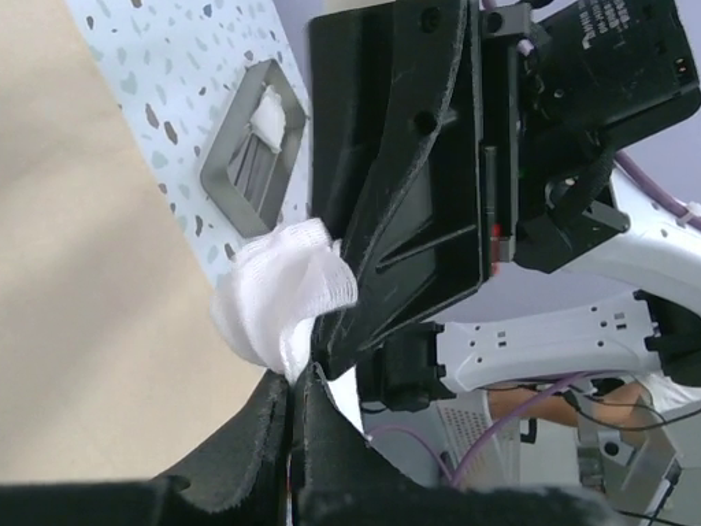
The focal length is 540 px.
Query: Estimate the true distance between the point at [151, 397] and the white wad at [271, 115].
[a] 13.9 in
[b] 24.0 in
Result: [a]
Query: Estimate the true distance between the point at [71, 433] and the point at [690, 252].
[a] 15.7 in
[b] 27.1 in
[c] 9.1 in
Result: [a]
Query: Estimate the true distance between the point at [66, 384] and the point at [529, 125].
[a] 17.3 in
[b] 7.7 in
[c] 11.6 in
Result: [c]
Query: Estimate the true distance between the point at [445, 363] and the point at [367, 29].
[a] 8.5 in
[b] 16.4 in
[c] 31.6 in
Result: [b]
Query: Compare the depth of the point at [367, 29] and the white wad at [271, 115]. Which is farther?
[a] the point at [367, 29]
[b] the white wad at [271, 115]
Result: [b]
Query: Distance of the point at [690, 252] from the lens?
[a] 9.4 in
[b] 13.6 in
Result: [b]
